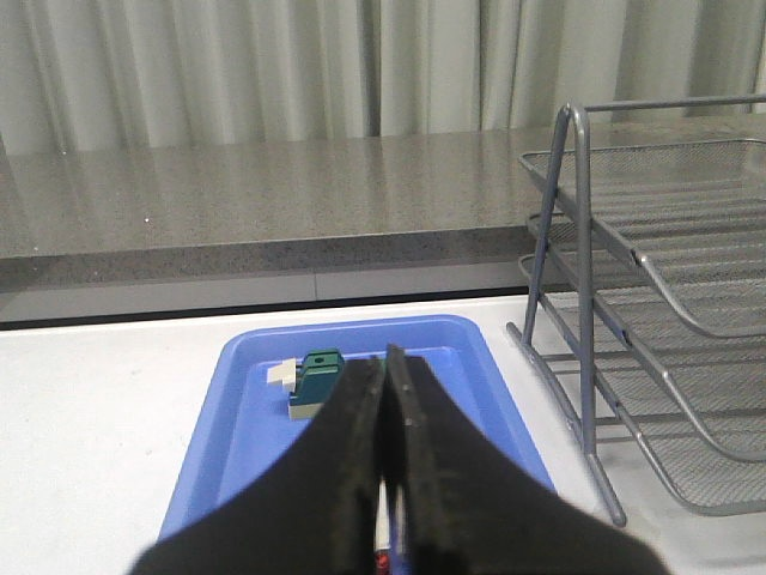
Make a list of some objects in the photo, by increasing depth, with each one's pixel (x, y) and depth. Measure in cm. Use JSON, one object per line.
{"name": "green and white object", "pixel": [309, 383], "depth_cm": 51.4}
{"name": "blue tray", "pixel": [243, 424], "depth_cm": 52.5}

